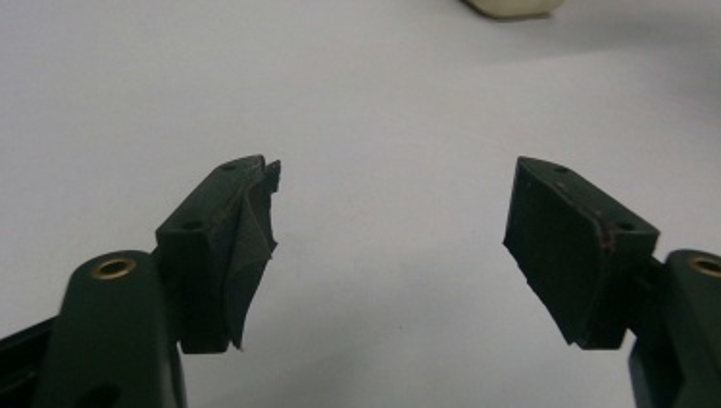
(1) Tell me how far into the scene the spot at (x=410, y=297) sits, measured from the camera.
Solution: About 14.8 centimetres from the camera.
(2) Tell me how far into the scene the spot at (x=100, y=164) sits, measured from the camera.
Solution: About 17.0 centimetres from the camera.
(3) Tell me how far into the scene the spot at (x=162, y=66) sits, measured from the camera.
Solution: About 21.9 centimetres from the camera.
(4) Tell me how far into the scene the spot at (x=720, y=79) sits, measured from the camera.
Solution: About 29.6 centimetres from the camera.
(5) Tell me how far into the scene the spot at (x=595, y=62) sits, measured from the camera.
Solution: About 28.8 centimetres from the camera.
(6) Tell me how far into the scene the spot at (x=12, y=376) sits, measured from the camera.
Solution: About 6.2 centimetres from the camera.
(7) From where this photo was taken, how far away is the spot at (x=85, y=99)?
Solution: About 19.5 centimetres.
